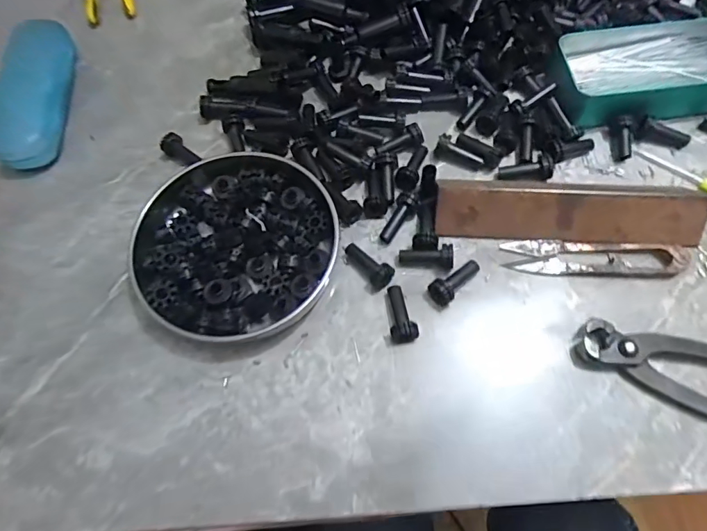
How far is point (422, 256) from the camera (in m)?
0.306
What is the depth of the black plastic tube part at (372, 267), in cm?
31.3
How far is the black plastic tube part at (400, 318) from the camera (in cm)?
29.8
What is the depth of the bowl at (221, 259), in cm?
31.6
